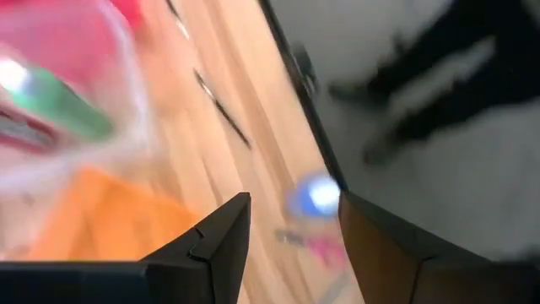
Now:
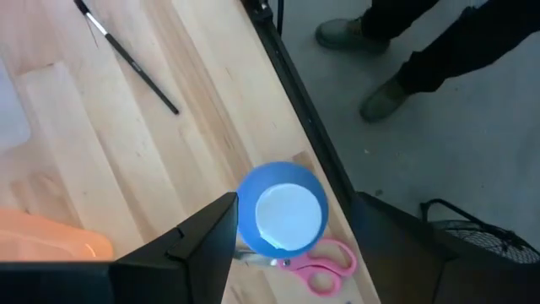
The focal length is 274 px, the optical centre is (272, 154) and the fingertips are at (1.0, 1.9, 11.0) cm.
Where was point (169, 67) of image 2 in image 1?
[246, 118]
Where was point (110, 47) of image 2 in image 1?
[214, 106]
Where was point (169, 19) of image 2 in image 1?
[248, 89]
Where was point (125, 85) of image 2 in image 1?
[220, 129]
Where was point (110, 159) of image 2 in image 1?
[208, 172]
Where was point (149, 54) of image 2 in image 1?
[236, 111]
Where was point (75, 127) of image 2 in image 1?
[189, 152]
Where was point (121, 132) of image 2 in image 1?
[215, 157]
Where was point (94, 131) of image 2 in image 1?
[199, 156]
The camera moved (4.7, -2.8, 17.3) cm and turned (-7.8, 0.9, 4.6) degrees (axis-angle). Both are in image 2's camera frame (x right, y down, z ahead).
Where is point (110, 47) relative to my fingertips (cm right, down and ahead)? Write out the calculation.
Match in image 1: (214, 106)
Lens distortion: small
Corrected for the turn = (214, 106) rotated by (7.8, -0.9, -4.6) degrees = (202, 71)
Disparity in x = 202 − 110 = 92 px
Pixels from centre = 202 − 272 = -70 px
Depth = (focal length × move right − pixels from centre × move ahead) / disparity = (274 × 4.7 − (-70) × 17.3) / 92 = (1287.8 − (-1211)) / 92 = 2498.8 / 92 = 27.2 cm
Right of the camera = (x − centre x) × depth / focal length = (110 − 272) × 27.2 / 274 = -16.1 cm
Down from the camera = (y − centre y) × depth / focal length = (47 − 154) × 27.2 / 274 = -10.6 cm
From the fingertips = (right, down, depth) − fingertips = (-16.1, -10.6, 27.2) − (1.0, 1.9, 11.0) = (-17.1, -12.5, 16.2) cm
Between the fingers? no
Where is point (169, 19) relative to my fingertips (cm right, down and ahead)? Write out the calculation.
Match in image 1: (248, 89)
Lens distortion: small
Corrected for the turn = (248, 89) rotated by (7.8, -0.9, -4.6) degrees = (236, 50)
Disparity in x = 236 − 169 = 67 px
Pixels from centre = 236 − 272 = -36 px
Depth = (focal length × move right − pixels from centre × move ahead) / disparity = (274 × 4.7 − (-36) × 17.3) / 67 = (1287.8 − (-622.8)) / 67 = 1910.6 / 67 = 28.5 cm
Right of the camera ≈ -10.9 cm
Down from the camera ≈ -14.3 cm
From the fingertips = (right, down, depth) − fingertips = (-10.9, -14.3, 28.5) − (1.0, 1.9, 11.0) = (-11.9, -16.2, 17.5) cm
Between the fingers? no
